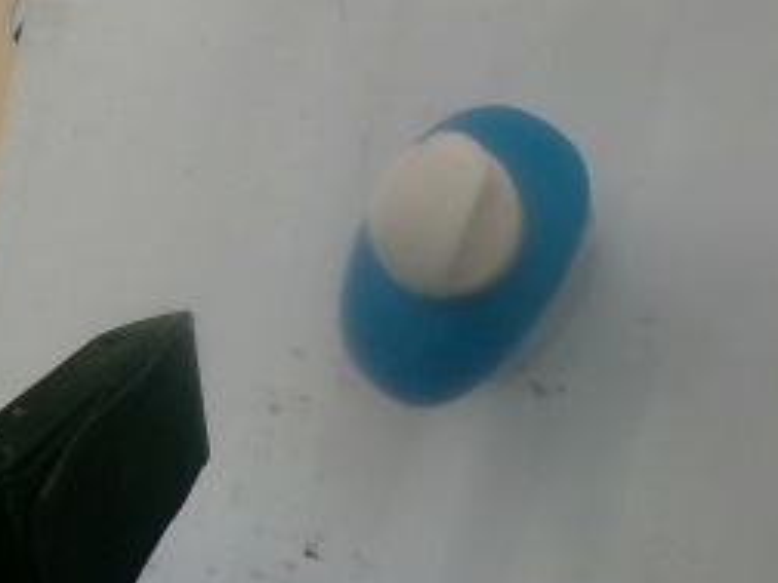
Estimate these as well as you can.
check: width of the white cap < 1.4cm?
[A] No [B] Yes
[A] No
